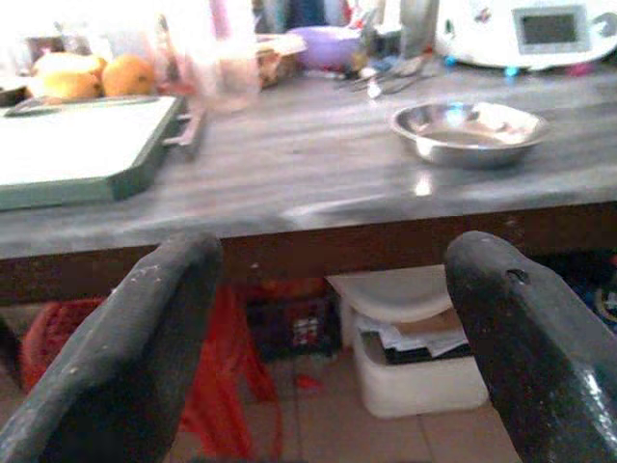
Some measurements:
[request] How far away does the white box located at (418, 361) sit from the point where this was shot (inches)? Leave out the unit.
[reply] 31.7
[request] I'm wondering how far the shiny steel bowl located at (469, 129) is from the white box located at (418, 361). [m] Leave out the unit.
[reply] 0.539
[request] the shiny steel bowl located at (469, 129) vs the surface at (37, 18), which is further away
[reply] surface at (37, 18)
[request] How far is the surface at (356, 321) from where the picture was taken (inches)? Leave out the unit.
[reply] 33.4
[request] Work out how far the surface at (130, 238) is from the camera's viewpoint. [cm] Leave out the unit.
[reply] 30.0
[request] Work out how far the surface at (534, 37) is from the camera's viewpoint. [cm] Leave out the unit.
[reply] 68.2
